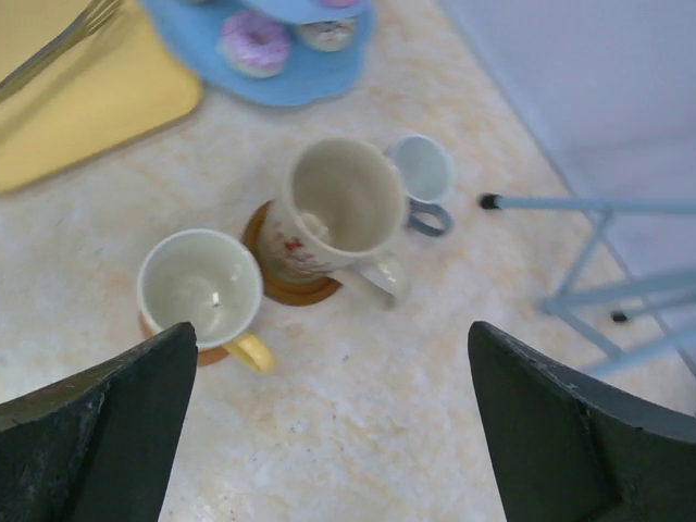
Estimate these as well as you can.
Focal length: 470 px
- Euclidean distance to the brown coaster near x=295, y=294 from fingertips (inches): 12.0
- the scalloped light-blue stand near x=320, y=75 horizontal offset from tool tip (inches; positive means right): -0.9
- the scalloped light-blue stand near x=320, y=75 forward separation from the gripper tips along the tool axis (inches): 16.3
